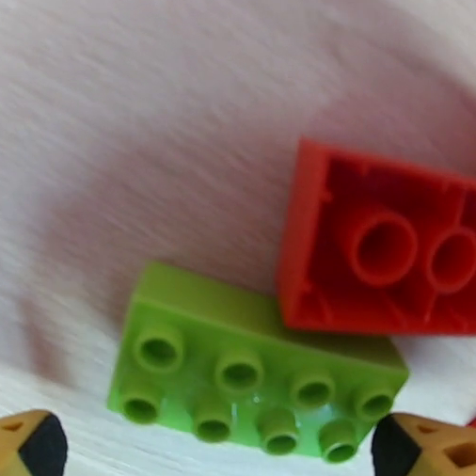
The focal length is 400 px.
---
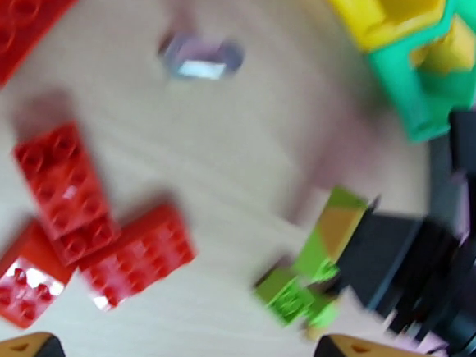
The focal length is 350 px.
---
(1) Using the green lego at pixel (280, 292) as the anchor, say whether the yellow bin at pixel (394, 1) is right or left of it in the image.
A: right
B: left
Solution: A: right
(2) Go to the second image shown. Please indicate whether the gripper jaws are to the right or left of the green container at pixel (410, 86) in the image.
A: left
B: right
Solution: A: left
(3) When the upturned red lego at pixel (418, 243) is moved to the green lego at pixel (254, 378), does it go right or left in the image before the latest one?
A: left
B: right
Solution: A: left
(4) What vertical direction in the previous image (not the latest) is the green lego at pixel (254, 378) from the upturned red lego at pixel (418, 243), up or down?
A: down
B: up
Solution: A: down
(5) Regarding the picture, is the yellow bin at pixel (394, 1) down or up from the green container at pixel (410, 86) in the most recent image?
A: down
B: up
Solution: B: up
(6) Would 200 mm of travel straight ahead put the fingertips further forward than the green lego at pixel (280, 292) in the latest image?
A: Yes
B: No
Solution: A: Yes
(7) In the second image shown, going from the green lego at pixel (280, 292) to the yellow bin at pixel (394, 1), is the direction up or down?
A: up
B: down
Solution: A: up
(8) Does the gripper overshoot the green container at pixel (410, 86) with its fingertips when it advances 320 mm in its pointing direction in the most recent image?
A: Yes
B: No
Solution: A: Yes
